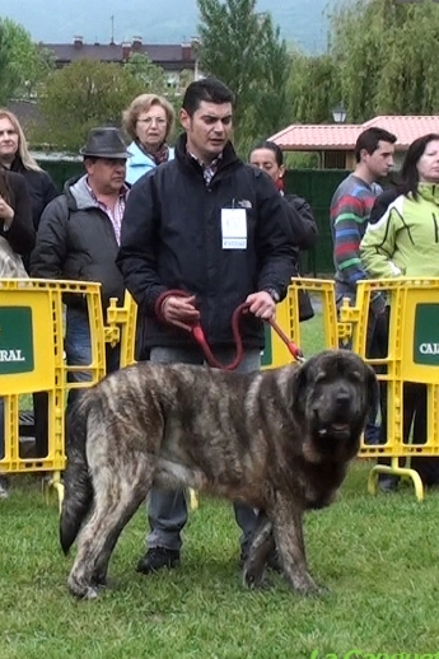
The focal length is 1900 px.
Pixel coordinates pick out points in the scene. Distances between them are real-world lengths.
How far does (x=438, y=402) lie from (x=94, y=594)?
15.8 ft

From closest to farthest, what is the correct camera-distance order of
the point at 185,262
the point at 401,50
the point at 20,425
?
the point at 185,262
the point at 20,425
the point at 401,50

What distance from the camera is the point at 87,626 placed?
7.90 metres

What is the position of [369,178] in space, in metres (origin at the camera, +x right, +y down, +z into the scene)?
(1.11, -1.12, 14.04)

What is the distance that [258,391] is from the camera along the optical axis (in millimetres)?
8784

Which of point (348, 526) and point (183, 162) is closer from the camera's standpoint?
point (183, 162)

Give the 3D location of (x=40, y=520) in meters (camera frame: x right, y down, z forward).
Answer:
(-1.06, 1.13, 11.24)

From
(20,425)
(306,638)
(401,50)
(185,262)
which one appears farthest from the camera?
(401,50)

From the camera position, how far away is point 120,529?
8.67m

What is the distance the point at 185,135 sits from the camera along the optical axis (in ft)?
30.5

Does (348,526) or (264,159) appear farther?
(264,159)

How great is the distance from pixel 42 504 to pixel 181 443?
350cm

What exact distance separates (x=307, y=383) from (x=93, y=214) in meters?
4.23

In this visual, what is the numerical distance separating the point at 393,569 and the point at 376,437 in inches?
163

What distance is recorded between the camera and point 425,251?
41.8 ft

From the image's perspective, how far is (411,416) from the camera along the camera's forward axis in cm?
1310

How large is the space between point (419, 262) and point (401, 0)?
52665mm

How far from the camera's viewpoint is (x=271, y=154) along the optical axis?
13.9 meters

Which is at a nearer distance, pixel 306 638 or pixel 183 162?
pixel 306 638

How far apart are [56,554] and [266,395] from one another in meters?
1.86

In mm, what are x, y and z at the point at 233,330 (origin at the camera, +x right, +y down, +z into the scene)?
(67, 3, 9139)

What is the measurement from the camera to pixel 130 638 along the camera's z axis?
7616 millimetres

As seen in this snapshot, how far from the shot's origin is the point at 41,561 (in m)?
9.70
